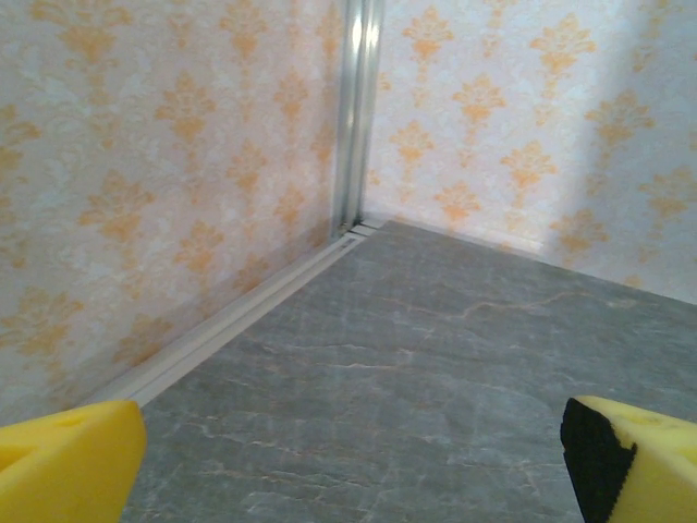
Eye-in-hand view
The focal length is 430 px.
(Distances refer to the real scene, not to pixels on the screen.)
distance pixel [102, 369] to pixel [282, 262]: 0.239m.
Euclidean distance pixel [501, 411] to pixel [451, 159]: 0.334m.
closer one (pixel [352, 72], pixel [102, 369]): Pixel [102, 369].
